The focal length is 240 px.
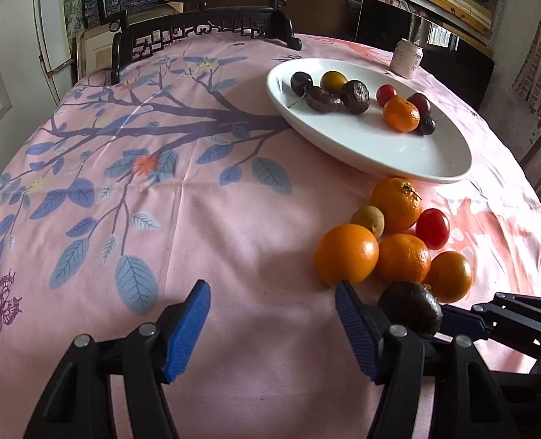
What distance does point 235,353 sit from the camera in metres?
0.113

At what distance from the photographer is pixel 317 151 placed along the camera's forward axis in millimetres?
210

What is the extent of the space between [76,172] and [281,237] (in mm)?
214

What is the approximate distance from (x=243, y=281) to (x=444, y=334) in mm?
134

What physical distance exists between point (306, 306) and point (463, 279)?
0.108 meters

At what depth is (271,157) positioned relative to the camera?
0.200 metres

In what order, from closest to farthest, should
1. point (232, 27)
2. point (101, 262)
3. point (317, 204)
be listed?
point (101, 262), point (317, 204), point (232, 27)

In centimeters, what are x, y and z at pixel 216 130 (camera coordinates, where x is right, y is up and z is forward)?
(-5.2, 8.7, 21.8)

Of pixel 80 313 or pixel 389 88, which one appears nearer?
pixel 80 313

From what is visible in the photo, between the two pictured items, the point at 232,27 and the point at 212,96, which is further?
the point at 232,27

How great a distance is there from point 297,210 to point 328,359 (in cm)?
10.2

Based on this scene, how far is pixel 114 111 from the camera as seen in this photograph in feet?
0.810

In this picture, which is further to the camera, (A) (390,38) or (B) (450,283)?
(A) (390,38)

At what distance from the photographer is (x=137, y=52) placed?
1.100 ft

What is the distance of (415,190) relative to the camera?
0.147 metres

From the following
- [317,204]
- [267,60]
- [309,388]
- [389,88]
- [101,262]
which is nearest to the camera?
[309,388]

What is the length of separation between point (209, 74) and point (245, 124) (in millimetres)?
155

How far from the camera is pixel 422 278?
0.124 meters

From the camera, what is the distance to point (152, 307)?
0.400 ft

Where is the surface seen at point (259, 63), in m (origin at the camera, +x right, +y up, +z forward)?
(-0.019, 0.253, 0.328)

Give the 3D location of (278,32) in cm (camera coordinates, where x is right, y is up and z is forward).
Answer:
(1.7, 43.4, 43.0)

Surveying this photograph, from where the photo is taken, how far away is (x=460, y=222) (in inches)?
7.15

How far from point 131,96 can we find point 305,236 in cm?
31.3
